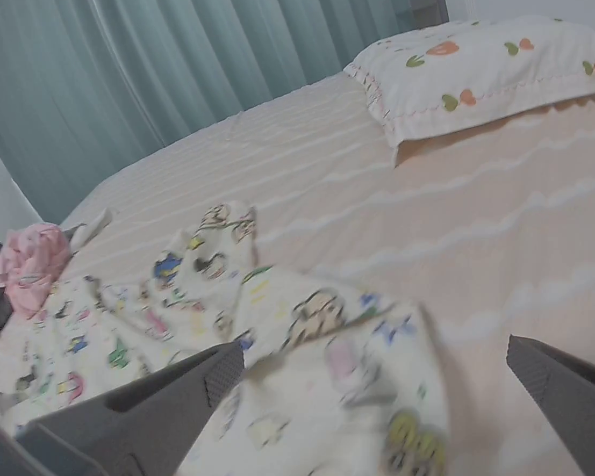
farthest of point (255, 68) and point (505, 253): point (255, 68)
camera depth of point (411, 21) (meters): 1.071
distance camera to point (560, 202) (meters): 0.156
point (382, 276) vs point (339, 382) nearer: point (339, 382)
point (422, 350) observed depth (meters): 0.123
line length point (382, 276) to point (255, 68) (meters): 1.445
